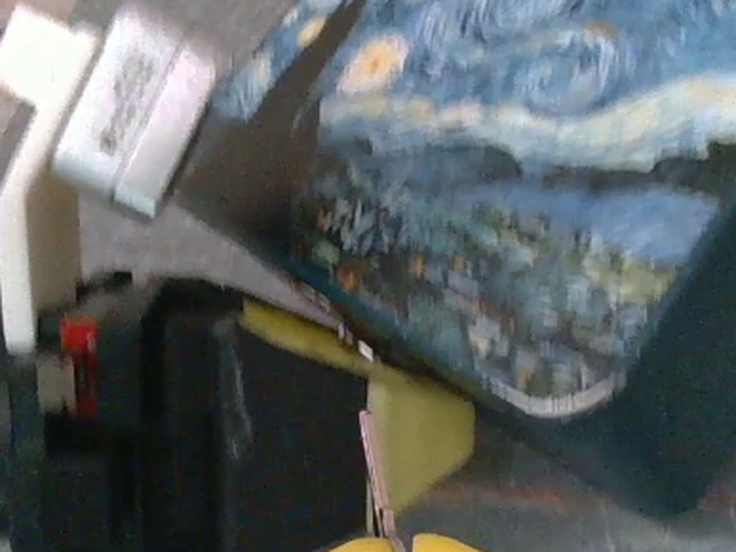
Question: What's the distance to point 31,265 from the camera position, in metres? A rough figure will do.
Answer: ~0.16 metres

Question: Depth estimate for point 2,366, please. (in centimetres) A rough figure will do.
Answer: ~16 centimetres

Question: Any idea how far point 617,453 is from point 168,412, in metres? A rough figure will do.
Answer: ~0.09 metres

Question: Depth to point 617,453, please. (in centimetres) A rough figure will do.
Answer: ~14 centimetres

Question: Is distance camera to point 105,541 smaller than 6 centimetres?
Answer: no

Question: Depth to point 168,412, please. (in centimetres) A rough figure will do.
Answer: ~16 centimetres

